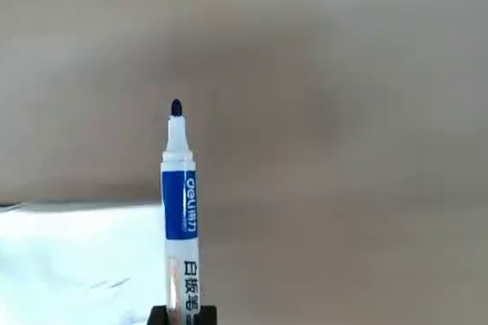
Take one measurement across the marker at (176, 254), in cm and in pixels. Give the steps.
Physical span ≈ 1.3 cm
Opposite edges: (165, 255), (198, 254)
Span in pixels = √((198 − 165)² + (255 − 254)²) = 33 px
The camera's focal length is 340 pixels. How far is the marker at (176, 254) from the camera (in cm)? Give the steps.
Depth = focal length × physical span ÷ span in pixels = 340 × 1.3 ÷ 33 = 13.4 cm
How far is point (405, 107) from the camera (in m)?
0.193
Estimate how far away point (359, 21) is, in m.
0.179
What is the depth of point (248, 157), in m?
0.232
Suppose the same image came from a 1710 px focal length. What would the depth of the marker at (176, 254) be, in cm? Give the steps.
Depth = focal length × physical span ÷ span in pixels = 1710 × 1.3 ÷ 33 = 67.4 cm
